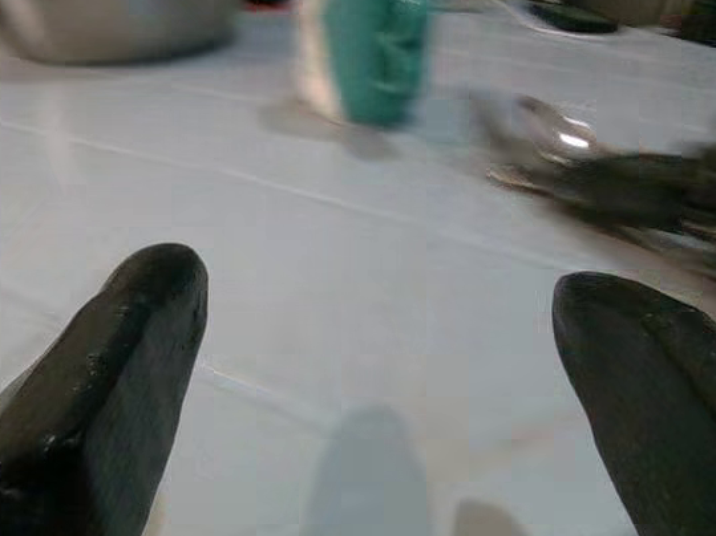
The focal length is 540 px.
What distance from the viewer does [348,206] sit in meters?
0.24

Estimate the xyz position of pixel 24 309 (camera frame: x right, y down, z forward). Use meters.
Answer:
(-0.111, 0.014, 0.176)

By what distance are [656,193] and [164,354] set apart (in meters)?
0.19

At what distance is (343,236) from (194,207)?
69mm

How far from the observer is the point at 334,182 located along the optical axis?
25.9 cm

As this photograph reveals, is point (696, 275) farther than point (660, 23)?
No

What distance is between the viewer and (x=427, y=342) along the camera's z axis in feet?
0.56

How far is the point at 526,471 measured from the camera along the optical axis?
0.14 metres

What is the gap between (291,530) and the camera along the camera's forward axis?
0.12 metres

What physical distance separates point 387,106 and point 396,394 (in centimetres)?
18.5

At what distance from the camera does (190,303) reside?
3.52 inches

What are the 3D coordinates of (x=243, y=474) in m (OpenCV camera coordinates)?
(-0.028, 0.050, 0.132)

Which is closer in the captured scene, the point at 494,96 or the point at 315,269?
the point at 315,269

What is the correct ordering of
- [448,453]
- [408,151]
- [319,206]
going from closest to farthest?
[448,453]
[319,206]
[408,151]

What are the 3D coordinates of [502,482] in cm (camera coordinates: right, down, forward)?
(3.6, 5.3, 13.5)

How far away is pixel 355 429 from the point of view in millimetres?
145

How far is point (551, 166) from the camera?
0.895ft

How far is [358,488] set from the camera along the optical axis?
13.1 cm

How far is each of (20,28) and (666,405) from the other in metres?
0.47

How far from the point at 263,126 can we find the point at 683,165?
0.22 metres

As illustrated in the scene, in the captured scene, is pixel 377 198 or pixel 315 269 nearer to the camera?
pixel 315 269

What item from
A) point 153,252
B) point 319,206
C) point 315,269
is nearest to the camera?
point 153,252

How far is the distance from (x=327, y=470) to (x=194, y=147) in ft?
0.68
